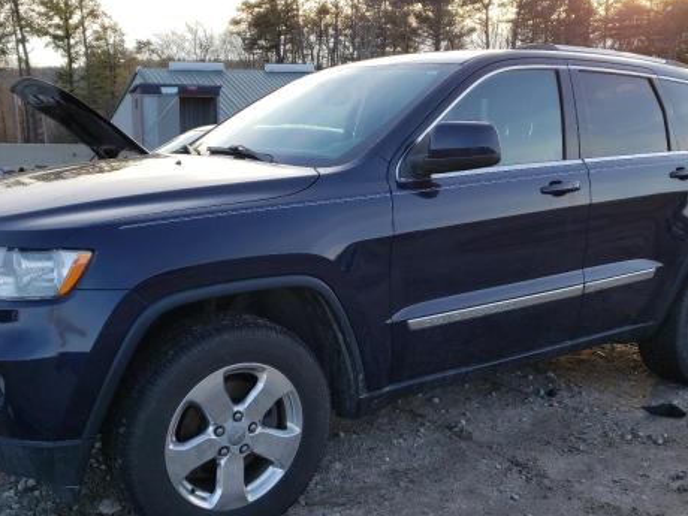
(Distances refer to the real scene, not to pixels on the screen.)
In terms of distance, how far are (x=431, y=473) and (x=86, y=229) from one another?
1.89m

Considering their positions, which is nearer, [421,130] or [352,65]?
[421,130]

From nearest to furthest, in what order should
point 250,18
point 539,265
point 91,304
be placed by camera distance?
point 91,304, point 539,265, point 250,18

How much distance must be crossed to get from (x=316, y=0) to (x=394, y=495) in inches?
1822

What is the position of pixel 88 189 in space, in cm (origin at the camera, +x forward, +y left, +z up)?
(255, 94, 25)

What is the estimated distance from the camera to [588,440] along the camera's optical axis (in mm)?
3541

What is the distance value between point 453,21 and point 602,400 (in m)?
36.3

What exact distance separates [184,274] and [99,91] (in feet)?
147

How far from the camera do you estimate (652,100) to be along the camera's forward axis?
399 centimetres

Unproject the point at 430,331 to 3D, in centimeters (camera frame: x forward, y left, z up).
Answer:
(294, -36, -31)

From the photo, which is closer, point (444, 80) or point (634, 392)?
point (444, 80)

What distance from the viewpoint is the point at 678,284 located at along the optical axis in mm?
3979

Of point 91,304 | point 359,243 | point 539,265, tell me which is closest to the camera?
point 91,304

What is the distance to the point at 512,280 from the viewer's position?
3.19 m

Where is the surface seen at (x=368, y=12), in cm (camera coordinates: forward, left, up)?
(4486, -156, 1562)

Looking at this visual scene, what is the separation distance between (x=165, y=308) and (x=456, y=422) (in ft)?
6.47

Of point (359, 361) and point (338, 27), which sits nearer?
point (359, 361)

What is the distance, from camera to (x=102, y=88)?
43.3 meters

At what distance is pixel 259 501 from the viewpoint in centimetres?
259

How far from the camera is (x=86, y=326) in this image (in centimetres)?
217

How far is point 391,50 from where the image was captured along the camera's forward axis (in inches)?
1578

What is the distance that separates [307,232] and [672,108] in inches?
103

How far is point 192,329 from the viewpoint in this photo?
244cm
